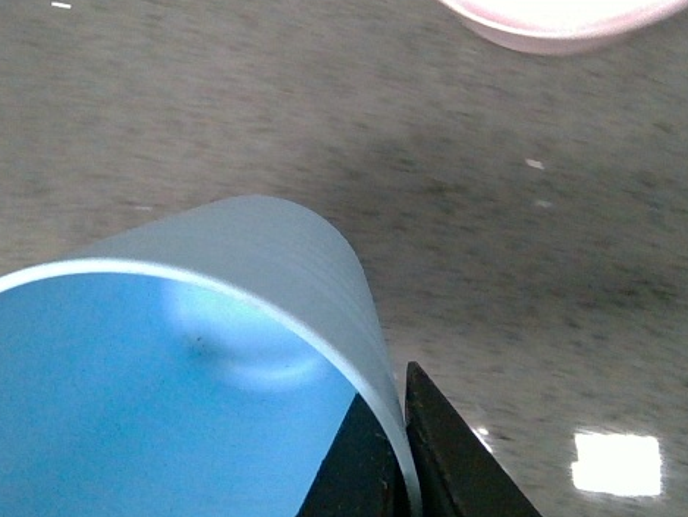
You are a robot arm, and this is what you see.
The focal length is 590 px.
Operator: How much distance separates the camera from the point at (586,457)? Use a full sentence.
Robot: Relative to the camera, the point at (586,457) sits at a depth of 8.4 in.
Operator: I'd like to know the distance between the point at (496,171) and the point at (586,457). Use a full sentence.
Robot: The distance separating the point at (496,171) and the point at (586,457) is roughly 4.3 in.
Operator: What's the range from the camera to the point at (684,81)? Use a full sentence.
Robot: In this image, the depth of the point at (684,81) is roughly 8.2 in.
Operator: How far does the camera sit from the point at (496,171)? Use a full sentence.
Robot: The camera sees the point at (496,171) at a depth of 8.8 in.
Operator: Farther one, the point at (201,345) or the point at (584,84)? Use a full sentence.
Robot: Depth comparison of the point at (201,345) and the point at (584,84): the farther is the point at (584,84).
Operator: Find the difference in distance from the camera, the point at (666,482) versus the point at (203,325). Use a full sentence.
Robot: The point at (666,482) is more remote from the camera than the point at (203,325) by 1.3 in.
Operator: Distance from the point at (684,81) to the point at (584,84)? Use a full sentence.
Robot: The straight-line distance between the point at (584,84) and the point at (684,81) is 1.3 in.
